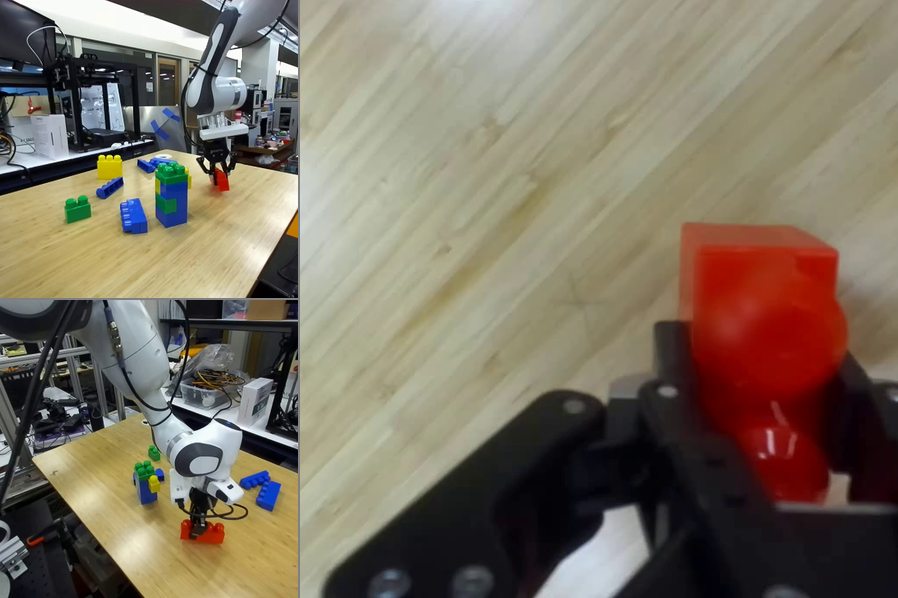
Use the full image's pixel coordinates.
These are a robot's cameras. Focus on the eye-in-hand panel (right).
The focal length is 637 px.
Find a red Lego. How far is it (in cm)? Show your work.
Pixel: (763, 298)
Endpoints: (693, 361), (839, 365)
Apparent size = sqrt((839 - 693)^2 + (365 - 361)^2) = 146 px
Actual size ≈ 3.2 cm
Depth = focal length * actual size / apparent size = 637 * 3.2 / 146 = 14.0 cm
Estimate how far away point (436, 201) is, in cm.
20.1
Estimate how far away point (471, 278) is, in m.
0.203
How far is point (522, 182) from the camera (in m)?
0.196
